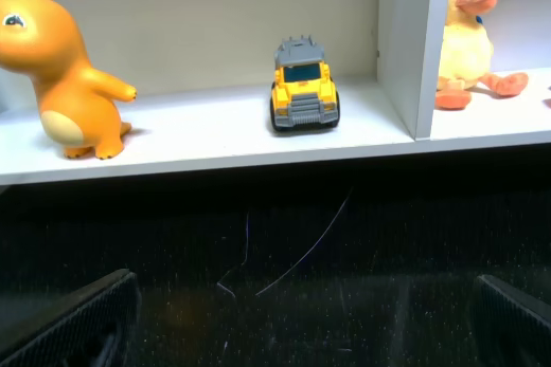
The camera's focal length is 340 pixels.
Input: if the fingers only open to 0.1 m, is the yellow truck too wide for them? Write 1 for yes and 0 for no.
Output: 0
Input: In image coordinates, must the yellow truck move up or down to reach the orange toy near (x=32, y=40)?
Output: up
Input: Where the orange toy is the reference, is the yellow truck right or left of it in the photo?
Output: right
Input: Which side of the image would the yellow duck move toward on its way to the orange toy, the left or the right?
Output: left
